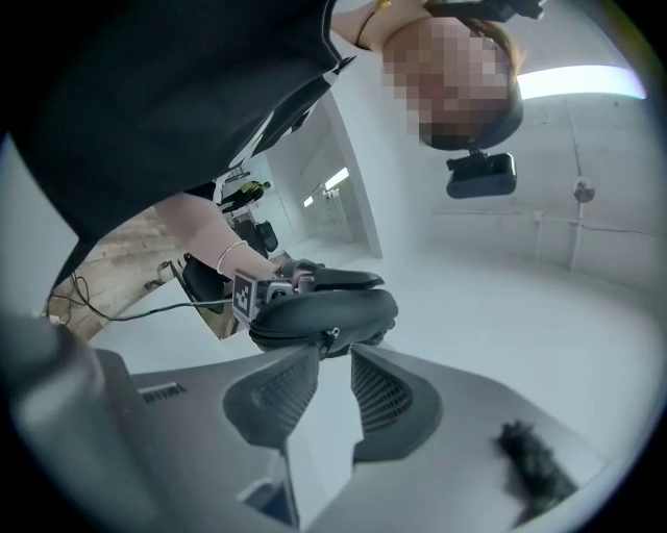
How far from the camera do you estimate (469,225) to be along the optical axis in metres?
1.537

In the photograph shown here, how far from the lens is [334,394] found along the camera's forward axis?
2.835 ft

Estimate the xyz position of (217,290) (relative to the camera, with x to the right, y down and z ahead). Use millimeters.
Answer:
(-1133, 242, 1288)

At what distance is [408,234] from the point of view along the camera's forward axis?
187.2 cm

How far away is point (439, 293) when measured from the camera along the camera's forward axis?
3.923 feet

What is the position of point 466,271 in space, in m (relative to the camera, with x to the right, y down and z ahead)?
(1.315, 0.053, 1.298)

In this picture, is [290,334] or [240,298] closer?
[290,334]

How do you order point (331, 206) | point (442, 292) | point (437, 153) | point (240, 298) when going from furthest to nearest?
point (331, 206)
point (437, 153)
point (442, 292)
point (240, 298)

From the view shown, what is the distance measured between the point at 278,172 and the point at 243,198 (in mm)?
2707

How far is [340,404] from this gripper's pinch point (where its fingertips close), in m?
1.059

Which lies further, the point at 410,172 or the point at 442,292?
the point at 410,172

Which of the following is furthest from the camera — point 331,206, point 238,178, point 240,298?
point 238,178

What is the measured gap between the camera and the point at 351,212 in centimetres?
390.9

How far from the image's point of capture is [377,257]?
6.119 ft

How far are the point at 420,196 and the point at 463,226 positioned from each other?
2.253 ft

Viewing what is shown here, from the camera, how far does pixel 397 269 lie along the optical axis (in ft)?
5.842

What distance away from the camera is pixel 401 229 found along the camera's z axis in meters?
1.820

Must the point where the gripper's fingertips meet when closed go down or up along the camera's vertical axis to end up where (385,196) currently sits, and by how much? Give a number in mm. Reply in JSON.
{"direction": "up", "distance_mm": 849}

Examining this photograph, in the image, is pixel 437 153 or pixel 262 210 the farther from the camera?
pixel 262 210

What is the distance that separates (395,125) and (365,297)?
7.989 feet

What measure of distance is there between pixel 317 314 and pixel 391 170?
2026 mm

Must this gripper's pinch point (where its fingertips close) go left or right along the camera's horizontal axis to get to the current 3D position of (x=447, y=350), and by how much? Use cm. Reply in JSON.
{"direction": "right", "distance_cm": 66.6}

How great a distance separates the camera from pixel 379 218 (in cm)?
167.0

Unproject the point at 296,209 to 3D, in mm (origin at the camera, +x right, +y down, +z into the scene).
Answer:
(-1668, -2431, 6432)

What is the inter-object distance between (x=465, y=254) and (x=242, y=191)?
526.1cm

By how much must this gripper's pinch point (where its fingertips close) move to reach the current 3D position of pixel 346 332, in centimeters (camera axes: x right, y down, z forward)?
(1.8, 1.2, 3.7)

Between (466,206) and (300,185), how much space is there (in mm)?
6220
